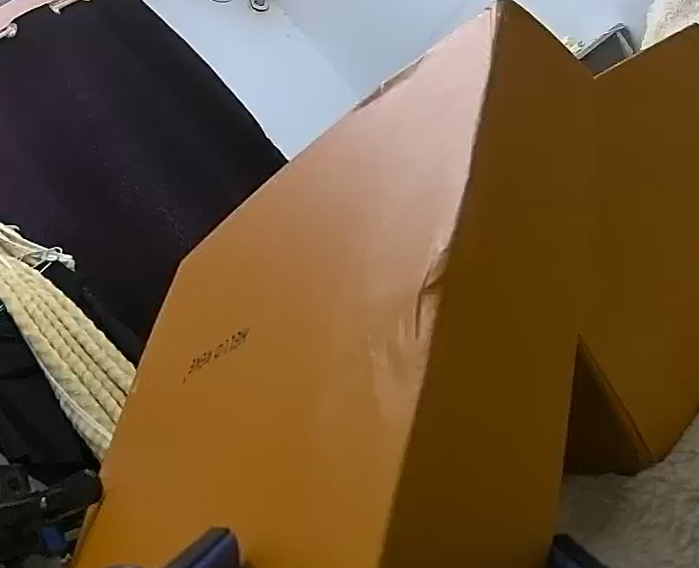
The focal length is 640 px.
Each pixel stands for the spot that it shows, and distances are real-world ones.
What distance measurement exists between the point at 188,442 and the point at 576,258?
0.352ft

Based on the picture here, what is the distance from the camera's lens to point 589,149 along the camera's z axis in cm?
14.2

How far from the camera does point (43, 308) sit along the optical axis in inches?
57.22

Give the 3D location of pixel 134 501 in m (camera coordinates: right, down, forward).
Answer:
(-0.067, 0.065, 0.182)

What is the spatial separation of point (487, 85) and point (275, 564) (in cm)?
10.6

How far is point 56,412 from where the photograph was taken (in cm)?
142.6

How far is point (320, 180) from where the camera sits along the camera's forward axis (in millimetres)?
179

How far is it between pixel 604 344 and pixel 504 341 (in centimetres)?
5.8

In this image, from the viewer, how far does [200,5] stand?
2.446m

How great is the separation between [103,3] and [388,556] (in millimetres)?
2578

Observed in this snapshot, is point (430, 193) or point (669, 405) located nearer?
point (430, 193)

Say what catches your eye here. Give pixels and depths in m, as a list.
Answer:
- box (678, 241): 0.179 m
- dark curtain (29, 171): 1.849 m

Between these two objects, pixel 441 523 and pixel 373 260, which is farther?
pixel 373 260

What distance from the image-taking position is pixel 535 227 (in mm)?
122

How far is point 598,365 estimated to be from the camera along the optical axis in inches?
5.89

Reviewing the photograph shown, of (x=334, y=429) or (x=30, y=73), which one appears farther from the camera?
(x=30, y=73)

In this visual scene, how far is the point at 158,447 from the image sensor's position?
182 mm

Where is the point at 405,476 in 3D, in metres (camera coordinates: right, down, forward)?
(0.008, 0.028, 0.091)
